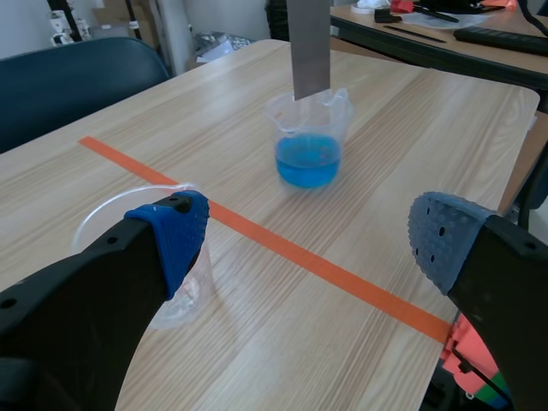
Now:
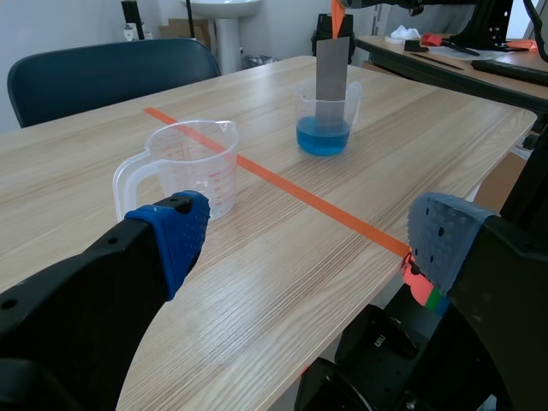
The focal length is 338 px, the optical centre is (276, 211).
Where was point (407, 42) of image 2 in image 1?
[376, 12]
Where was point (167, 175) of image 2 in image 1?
hidden
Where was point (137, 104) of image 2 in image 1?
[71, 132]
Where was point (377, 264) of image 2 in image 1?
[413, 361]
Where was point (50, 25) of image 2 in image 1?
out of view
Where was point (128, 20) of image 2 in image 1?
[53, 8]
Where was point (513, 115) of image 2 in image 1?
[513, 97]
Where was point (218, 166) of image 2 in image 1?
hidden
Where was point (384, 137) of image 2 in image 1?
[379, 147]
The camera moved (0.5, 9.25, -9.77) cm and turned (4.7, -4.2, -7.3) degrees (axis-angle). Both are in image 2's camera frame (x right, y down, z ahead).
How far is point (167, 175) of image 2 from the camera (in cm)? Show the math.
Match in image 1: hidden, so can't triangulate
Depth ≈ 32.5 cm
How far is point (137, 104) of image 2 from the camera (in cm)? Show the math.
Match in image 1: (71, 132)
Lens distortion: small
Without the rotation = (71, 132) rotated by (-4.7, 4.2, 7.3) degrees = (116, 141)
Shift in y = 141 - 104 = 37 px
Pixels from centre = 141 - 211 = -70 px
Depth = (focal length · move down - pixels from centre · move ahead) / shift = (338 · 9.25 - (-70) · (-9.77)) / 37 = (3126.5 - 683.9) / 37 = 2442.6 / 37 = 66.0 cm
